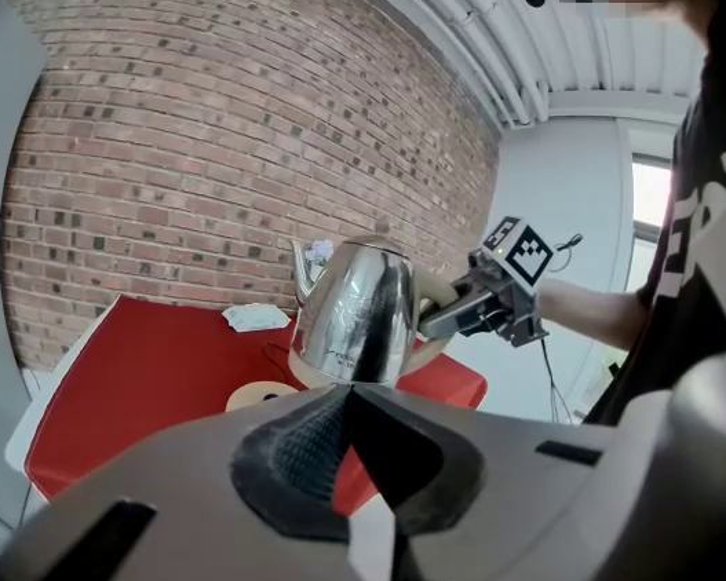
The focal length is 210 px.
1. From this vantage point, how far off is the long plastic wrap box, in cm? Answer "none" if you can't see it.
none
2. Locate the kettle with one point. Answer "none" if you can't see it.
[353, 313]
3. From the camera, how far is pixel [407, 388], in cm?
56.4 cm
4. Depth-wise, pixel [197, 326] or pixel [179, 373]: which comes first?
pixel [179, 373]
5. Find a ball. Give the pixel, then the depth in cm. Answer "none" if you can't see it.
none
